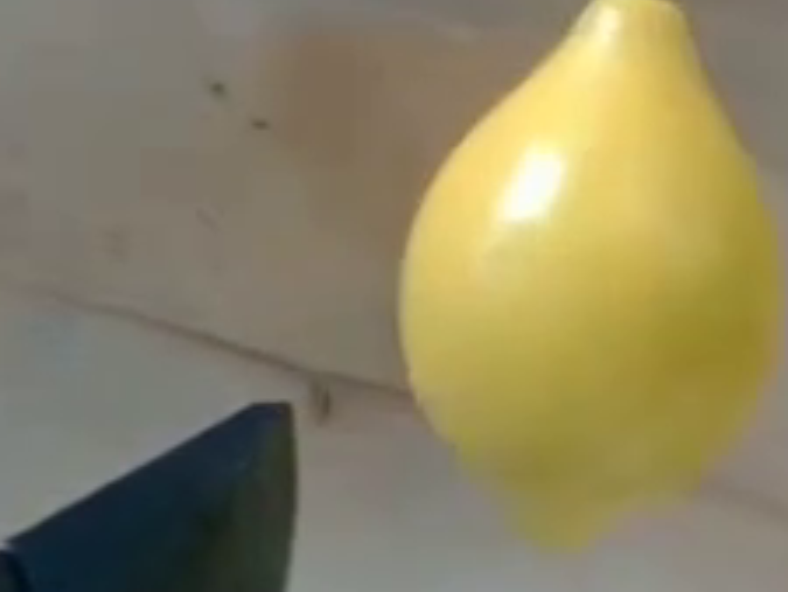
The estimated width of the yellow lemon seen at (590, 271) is 44mm.
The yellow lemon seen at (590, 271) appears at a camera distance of 116mm.
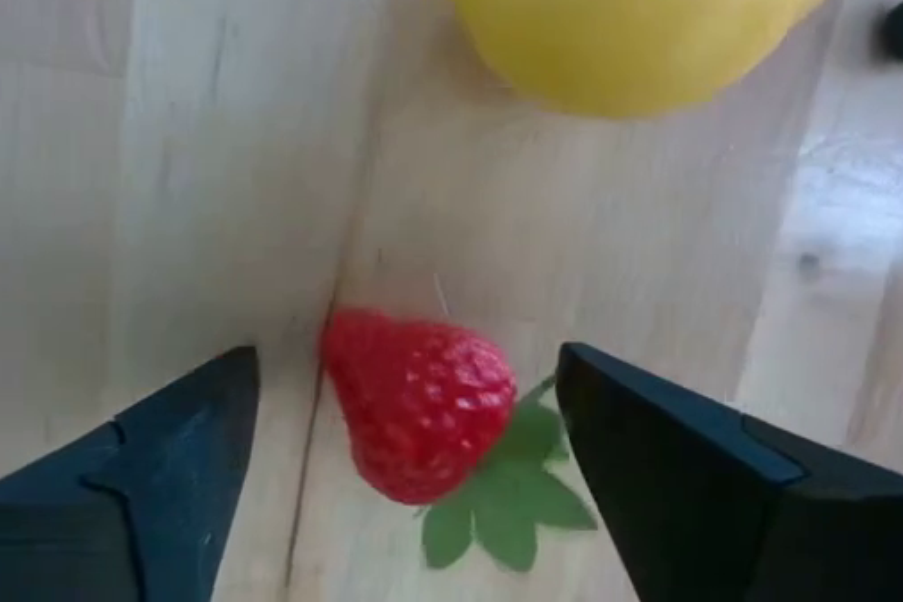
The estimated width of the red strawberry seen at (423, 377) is 27mm.
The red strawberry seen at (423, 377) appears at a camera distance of 92mm.
